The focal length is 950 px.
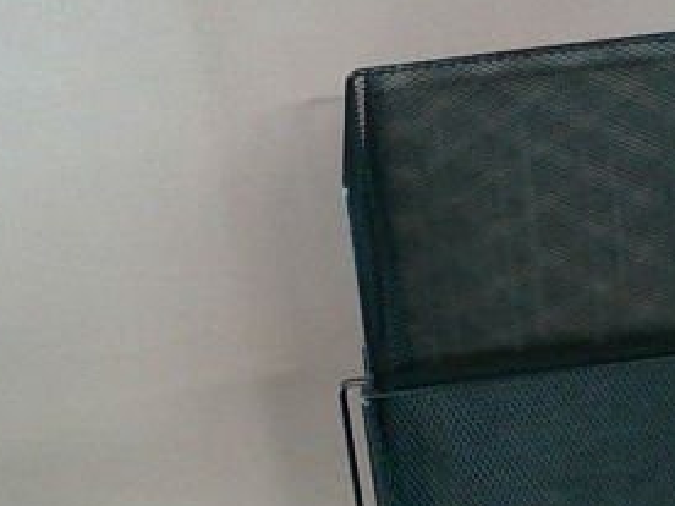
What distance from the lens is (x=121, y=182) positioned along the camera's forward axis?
1.819ft

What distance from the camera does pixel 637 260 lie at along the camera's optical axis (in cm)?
52.7

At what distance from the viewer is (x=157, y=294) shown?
0.565 m

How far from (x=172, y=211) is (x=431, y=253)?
0.493ft

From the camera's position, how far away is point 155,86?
0.542 m

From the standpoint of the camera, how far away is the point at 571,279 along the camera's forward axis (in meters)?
0.534

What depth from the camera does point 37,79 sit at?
1.799ft

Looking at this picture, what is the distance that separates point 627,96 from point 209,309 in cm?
26.8

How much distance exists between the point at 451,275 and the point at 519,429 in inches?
3.95

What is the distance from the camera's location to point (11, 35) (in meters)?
0.545

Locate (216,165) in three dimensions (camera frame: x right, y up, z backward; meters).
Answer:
(-0.067, 0.050, -0.546)

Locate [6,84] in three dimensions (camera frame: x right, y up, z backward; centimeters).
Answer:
(-18.5, 9.5, -55.1)

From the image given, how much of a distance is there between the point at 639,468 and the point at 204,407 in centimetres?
26.0

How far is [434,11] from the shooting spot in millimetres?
516

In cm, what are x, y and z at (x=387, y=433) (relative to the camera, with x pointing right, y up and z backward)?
(2.4, -8.2, -43.3)

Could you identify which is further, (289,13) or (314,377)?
(314,377)

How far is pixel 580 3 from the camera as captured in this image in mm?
506

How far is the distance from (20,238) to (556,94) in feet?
1.042

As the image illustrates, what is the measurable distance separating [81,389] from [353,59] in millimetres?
253
